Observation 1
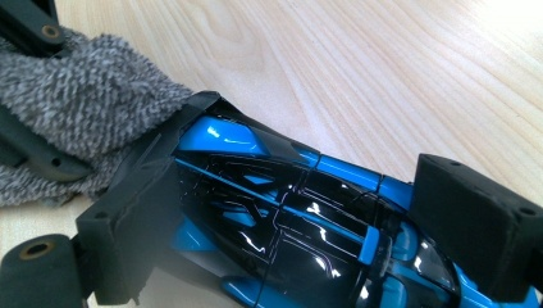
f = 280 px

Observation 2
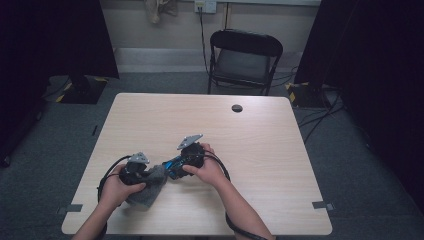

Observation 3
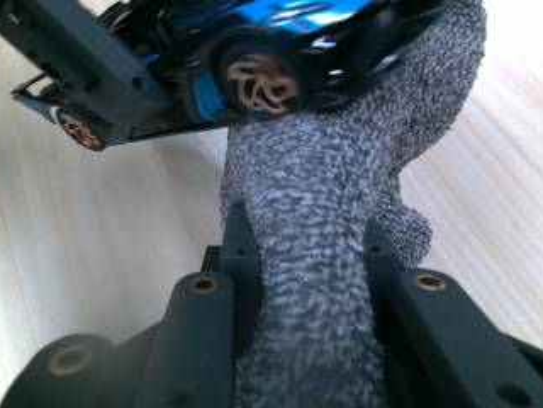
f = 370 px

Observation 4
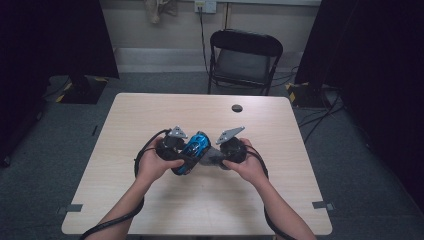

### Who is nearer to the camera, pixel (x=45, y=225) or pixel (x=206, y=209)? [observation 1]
pixel (x=206, y=209)

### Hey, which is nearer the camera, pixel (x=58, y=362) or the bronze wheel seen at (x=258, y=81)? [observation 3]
pixel (x=58, y=362)

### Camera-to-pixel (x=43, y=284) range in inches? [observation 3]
~6.7in

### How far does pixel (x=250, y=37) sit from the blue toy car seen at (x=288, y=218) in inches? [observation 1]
~5.3in

